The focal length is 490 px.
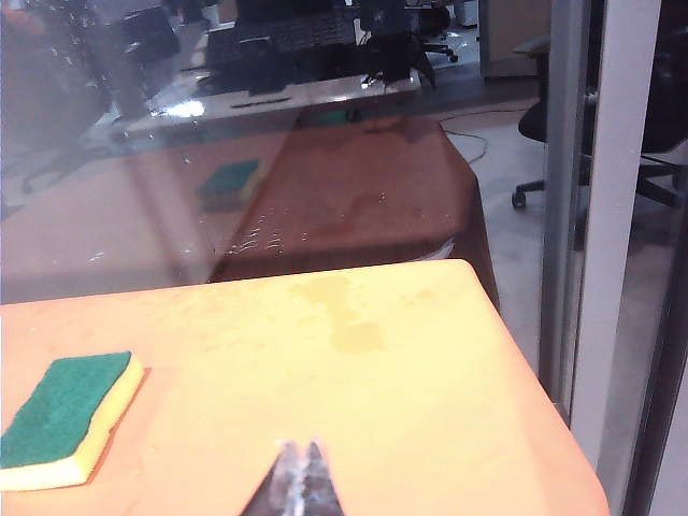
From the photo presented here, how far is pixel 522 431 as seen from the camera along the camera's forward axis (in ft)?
1.013

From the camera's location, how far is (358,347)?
0.401 meters

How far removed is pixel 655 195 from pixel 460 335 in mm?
1698

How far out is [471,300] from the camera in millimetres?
431

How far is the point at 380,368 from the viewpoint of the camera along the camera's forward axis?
1.238ft

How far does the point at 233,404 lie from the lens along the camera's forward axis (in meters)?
0.369

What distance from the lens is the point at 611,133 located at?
0.381 metres

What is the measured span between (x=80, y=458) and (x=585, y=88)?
1.720 feet

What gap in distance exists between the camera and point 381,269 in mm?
499

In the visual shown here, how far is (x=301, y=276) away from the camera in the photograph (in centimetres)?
51.2

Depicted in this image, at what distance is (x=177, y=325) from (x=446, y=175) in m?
0.412

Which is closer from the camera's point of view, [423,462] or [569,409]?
[423,462]

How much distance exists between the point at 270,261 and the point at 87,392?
0.243 metres

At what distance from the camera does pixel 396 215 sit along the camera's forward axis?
23.77 inches

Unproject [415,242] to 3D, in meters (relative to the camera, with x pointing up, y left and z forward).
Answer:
(0.016, -0.073, 0.545)

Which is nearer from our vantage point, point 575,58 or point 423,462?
point 423,462

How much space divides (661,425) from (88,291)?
709mm

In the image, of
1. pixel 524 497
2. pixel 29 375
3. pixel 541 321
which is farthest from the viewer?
pixel 541 321

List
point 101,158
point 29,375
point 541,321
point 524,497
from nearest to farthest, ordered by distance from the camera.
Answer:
1. point 524,497
2. point 29,375
3. point 541,321
4. point 101,158

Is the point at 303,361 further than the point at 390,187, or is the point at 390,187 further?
the point at 390,187

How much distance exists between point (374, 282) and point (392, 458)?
0.662 feet

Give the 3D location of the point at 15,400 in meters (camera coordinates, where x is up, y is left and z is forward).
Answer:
(-0.121, 0.281, 0.412)

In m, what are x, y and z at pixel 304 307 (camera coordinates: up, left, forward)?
(-0.049, 0.043, 0.462)
